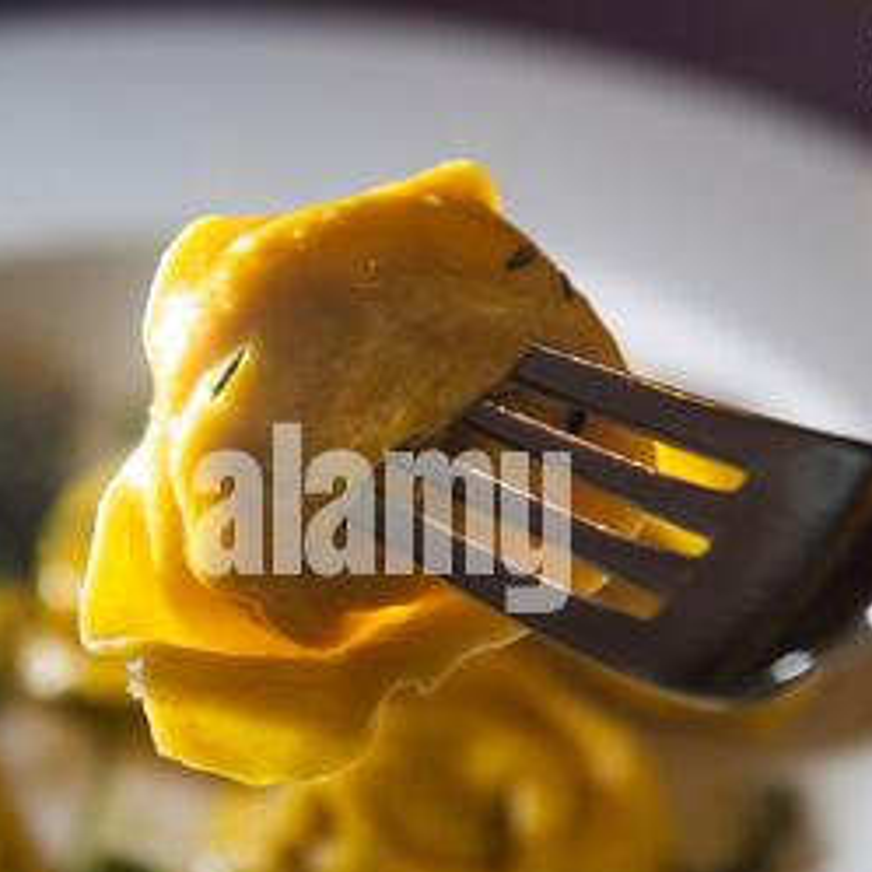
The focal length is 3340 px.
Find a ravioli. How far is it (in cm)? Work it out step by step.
Pixel: (355, 386)
Edge pixels: (194, 765), (439, 169)
Span in the image = sqrt((439 - 194)^2 + (765 - 169)^2) = 644 px
Physical span ≈ 5.6 cm
Depth = focal length * physical span / span in the image = 3340 * 5.6 / 644 = 29.0 cm
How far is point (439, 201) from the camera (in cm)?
29.5
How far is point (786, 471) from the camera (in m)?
0.315
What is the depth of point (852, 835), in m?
0.393
